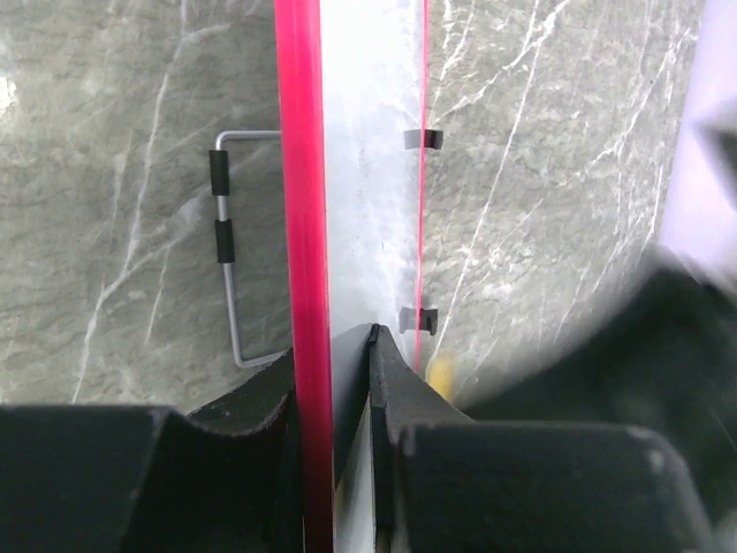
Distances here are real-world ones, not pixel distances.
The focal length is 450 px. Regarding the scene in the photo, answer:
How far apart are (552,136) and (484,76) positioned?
0.408ft

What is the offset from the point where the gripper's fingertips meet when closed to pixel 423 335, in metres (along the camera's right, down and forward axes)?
(0.057, 0.034, 0.264)

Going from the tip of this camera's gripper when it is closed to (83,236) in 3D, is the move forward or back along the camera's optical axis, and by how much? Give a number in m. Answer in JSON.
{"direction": "forward", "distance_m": 0.084}

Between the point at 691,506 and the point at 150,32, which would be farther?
the point at 150,32

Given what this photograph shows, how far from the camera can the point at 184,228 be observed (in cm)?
26.4

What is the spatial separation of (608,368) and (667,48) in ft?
2.042

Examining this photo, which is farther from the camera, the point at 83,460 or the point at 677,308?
the point at 677,308

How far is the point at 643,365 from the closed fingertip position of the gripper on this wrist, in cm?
9.6

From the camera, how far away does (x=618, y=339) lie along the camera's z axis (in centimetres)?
15.4

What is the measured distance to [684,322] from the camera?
14.1cm

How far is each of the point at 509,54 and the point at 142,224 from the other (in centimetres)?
33.9

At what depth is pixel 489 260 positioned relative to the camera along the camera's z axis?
449 mm

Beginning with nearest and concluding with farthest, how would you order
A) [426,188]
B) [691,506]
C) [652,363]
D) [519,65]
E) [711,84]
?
[691,506] → [652,363] → [426,188] → [519,65] → [711,84]

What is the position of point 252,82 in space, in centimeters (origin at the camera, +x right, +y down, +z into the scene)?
(-6.8, -11.8, 26.9)

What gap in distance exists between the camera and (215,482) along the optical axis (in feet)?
0.155

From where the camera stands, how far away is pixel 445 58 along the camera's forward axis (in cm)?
35.5

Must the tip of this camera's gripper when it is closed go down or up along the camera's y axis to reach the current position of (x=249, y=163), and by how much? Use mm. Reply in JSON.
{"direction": "up", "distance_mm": 90}

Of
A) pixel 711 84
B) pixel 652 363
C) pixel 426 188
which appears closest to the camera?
pixel 652 363

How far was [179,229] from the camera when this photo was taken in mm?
262

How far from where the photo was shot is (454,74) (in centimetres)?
36.4

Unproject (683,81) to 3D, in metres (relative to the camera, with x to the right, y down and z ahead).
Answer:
(0.448, -0.280, 0.630)

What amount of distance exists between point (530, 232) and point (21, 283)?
1.427ft

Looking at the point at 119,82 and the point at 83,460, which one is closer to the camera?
the point at 83,460

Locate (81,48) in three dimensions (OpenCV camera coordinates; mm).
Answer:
(-138, -111, 216)

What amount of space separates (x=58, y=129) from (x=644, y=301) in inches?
10.50

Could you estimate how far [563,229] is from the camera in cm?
52.1

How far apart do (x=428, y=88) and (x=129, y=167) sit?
0.228 m
